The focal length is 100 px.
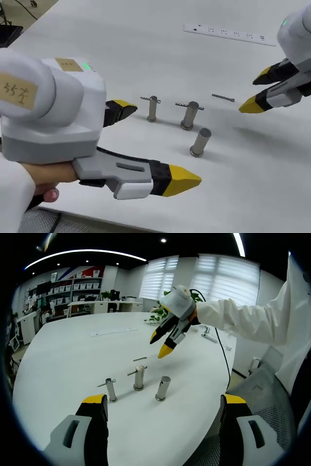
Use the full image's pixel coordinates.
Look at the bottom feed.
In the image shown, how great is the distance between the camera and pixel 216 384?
1.038 ft

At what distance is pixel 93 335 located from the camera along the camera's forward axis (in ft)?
1.435

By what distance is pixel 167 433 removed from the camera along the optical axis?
15.3cm

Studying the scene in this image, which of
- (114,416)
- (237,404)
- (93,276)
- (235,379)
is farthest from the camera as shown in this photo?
(93,276)

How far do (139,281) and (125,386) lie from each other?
4.604 meters

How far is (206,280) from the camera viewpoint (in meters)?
1.924

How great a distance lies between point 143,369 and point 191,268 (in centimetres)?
306.7

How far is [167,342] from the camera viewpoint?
0.287 m

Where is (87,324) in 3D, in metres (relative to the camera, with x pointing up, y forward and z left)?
(0.189, 0.560, 0.511)

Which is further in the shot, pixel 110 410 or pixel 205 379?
pixel 205 379

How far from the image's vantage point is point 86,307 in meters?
2.974

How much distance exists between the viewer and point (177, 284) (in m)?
2.487

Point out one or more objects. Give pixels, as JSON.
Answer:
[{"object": "grey chair", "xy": [262, 388]}]

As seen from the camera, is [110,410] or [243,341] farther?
[243,341]

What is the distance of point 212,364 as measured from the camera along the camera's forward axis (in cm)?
43.7

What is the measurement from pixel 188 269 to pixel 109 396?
3.161 meters

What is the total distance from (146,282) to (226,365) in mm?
4092

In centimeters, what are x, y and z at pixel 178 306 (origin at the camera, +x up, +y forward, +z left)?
(10.8, 22.4, -4.0)
